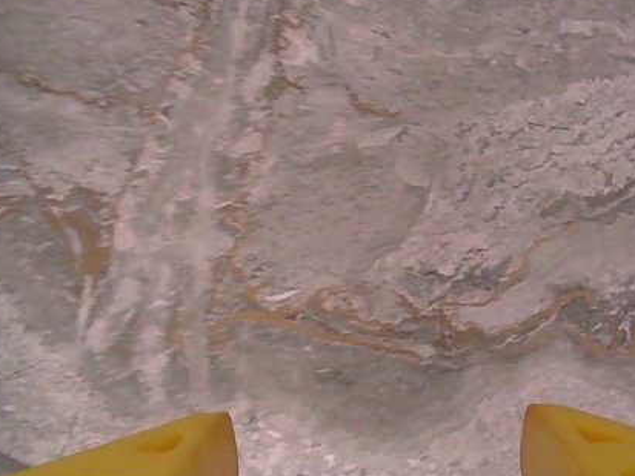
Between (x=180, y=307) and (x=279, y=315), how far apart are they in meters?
0.032

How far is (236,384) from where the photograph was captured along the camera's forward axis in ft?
0.621

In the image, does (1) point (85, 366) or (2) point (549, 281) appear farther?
(1) point (85, 366)

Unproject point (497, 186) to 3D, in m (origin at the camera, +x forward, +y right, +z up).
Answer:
(0.180, 0.055, 0.016)

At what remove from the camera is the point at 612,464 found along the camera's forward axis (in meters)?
0.070

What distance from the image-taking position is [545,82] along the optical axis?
181 mm

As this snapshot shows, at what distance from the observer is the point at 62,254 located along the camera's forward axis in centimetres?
20.4

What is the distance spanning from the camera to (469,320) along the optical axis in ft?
0.585

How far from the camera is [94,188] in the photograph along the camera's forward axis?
0.204 m

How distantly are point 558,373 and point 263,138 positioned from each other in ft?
0.381

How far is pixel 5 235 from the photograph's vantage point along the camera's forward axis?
0.208m

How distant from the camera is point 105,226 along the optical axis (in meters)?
0.202

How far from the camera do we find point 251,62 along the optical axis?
0.198 metres

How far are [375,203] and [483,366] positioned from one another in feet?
0.193

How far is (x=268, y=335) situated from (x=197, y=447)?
10.8cm

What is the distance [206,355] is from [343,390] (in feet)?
0.145

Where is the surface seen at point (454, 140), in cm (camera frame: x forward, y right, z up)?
(18.4, 4.3, 3.1)

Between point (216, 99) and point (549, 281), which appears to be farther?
point (216, 99)

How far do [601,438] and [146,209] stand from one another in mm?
158

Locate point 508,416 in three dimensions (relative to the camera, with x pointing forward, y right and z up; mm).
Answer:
(174, 56, -53)

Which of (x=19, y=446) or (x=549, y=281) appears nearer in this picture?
(x=549, y=281)
